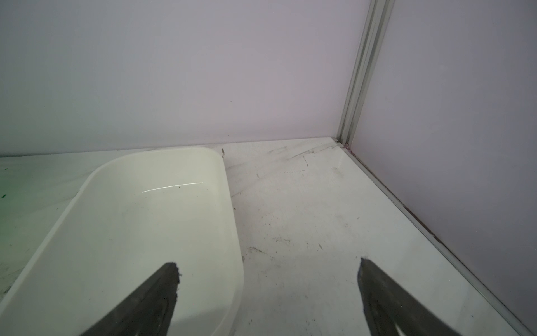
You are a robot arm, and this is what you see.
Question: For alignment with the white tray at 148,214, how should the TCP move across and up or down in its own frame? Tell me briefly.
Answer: Shift 16.6 cm to the left and 9.6 cm down.

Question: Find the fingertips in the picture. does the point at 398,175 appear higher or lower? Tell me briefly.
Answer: The point at 398,175 is higher in the picture.

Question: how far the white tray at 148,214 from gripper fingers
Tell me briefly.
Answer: The white tray at 148,214 is 24.4 cm away.

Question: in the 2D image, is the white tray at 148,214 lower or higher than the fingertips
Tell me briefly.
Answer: In the 2D image, the white tray at 148,214 appears higher than the fingertips.

